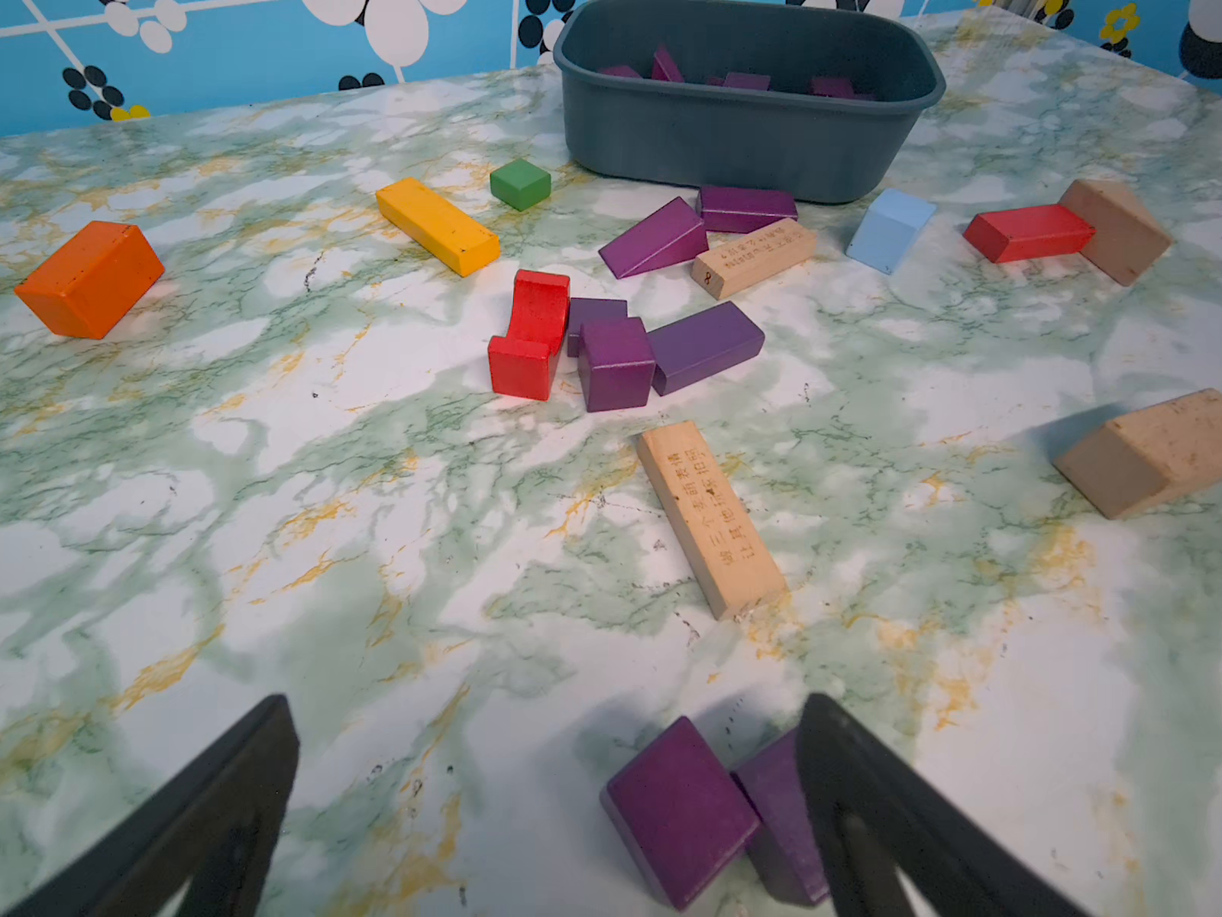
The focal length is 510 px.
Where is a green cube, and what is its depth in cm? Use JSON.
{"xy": [518, 183], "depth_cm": 34.4}
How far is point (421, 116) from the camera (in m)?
0.434
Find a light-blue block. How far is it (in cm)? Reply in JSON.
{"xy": [895, 218], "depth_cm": 29.3}
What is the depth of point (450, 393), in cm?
25.7
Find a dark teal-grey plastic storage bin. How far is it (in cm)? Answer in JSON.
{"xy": [691, 131], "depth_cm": 32.9}
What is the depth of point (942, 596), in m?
0.197
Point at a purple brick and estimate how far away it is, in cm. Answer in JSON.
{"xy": [676, 807], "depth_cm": 13.6}
